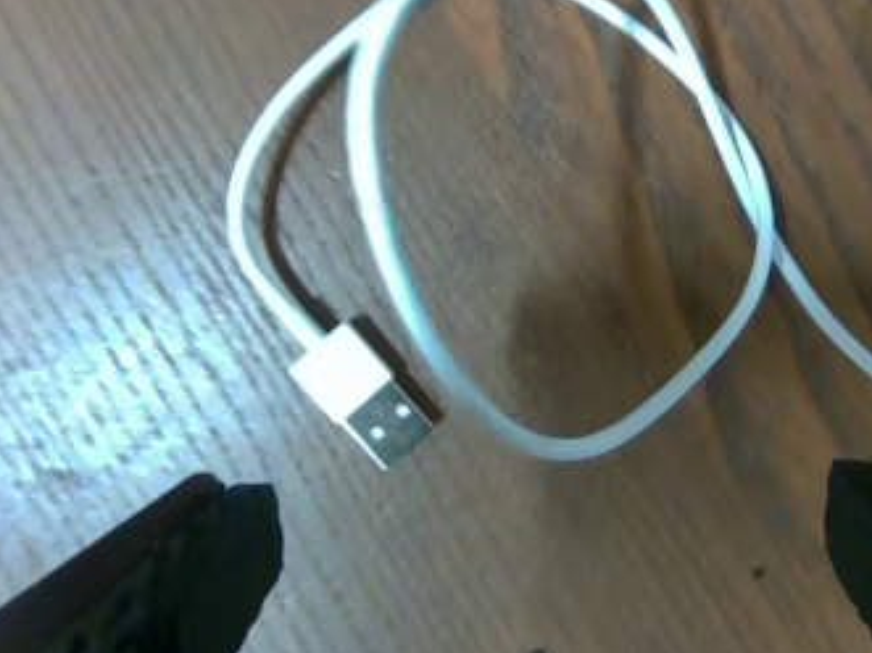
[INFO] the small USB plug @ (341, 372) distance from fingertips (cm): 7.2
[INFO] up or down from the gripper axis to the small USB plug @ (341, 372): down
